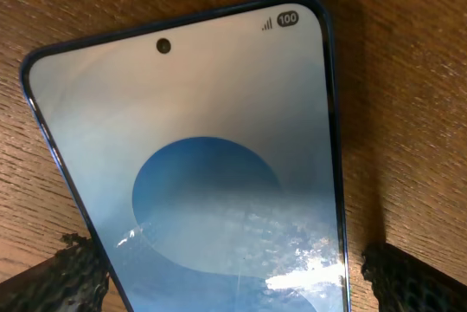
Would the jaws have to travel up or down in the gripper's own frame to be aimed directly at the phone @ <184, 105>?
Up
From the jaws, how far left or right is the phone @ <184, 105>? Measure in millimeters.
Left: 16 mm
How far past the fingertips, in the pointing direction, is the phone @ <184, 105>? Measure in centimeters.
~0.5 cm
